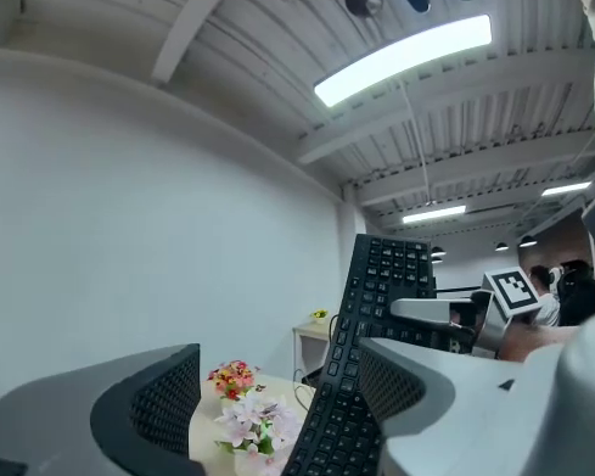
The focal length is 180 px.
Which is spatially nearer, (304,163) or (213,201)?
(213,201)

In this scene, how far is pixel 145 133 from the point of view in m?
0.988

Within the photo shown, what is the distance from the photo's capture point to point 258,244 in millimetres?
1672

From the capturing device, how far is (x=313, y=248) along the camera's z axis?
2.352m

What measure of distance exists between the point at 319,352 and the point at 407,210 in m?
3.853

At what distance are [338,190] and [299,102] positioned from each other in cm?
164.8

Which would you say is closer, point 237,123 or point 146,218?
point 146,218

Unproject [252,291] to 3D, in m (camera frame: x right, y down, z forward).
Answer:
(-0.392, 0.469, 1.533)

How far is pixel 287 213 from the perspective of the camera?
2066 millimetres

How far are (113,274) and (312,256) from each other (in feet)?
6.504

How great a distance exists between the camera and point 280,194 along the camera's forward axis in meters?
2.016

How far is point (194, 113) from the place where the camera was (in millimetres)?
1263

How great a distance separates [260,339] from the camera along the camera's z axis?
1.509 m

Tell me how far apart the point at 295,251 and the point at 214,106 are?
1.653 m

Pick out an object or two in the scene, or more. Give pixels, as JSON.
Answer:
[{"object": "keyboard", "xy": [353, 430]}]

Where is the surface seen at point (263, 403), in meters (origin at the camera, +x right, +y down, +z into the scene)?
(-0.075, 0.397, 0.339)

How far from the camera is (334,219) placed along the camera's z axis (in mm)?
2931

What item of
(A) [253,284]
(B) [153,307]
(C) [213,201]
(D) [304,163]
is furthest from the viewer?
(D) [304,163]
